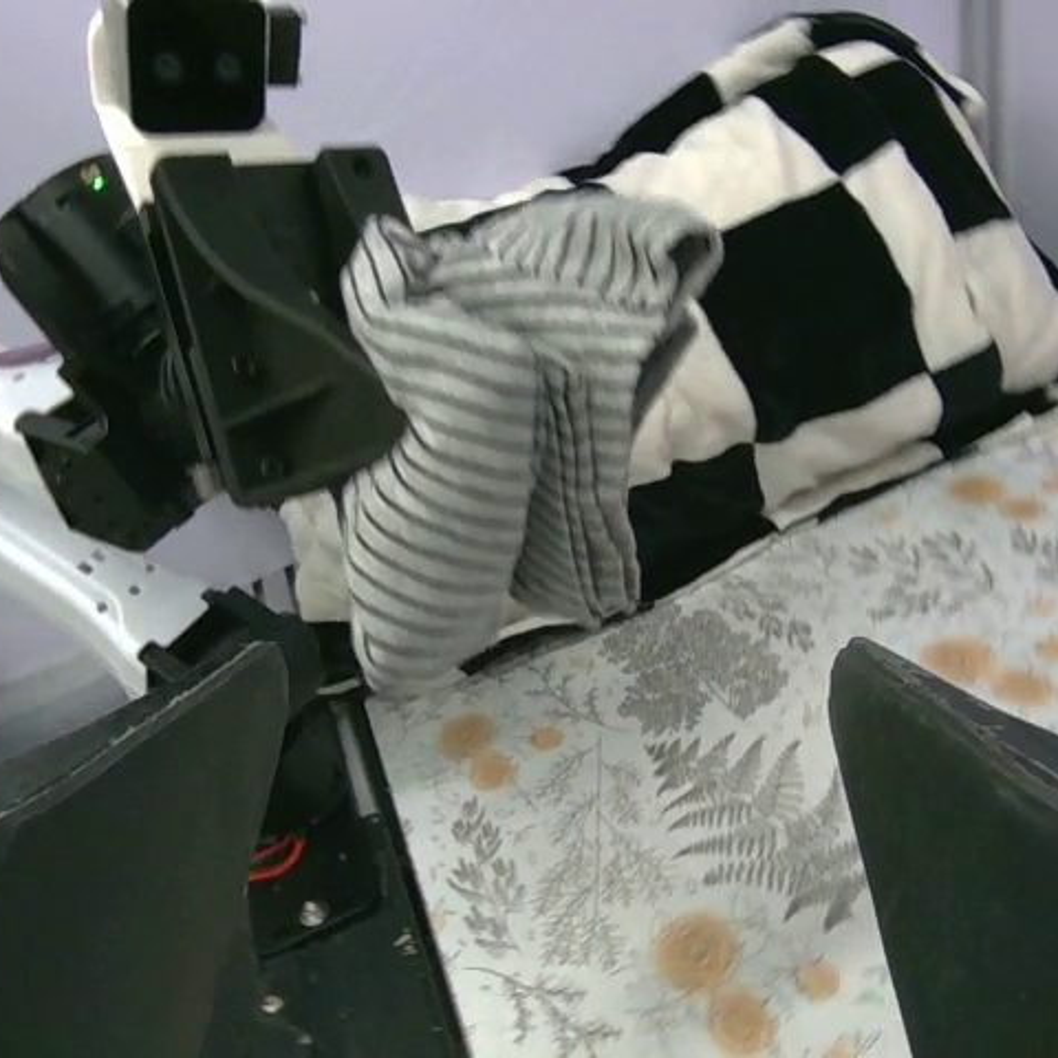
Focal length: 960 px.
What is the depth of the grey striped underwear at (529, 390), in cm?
23.2
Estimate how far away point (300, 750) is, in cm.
55.1
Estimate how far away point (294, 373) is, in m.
0.249
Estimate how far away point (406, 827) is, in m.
0.558
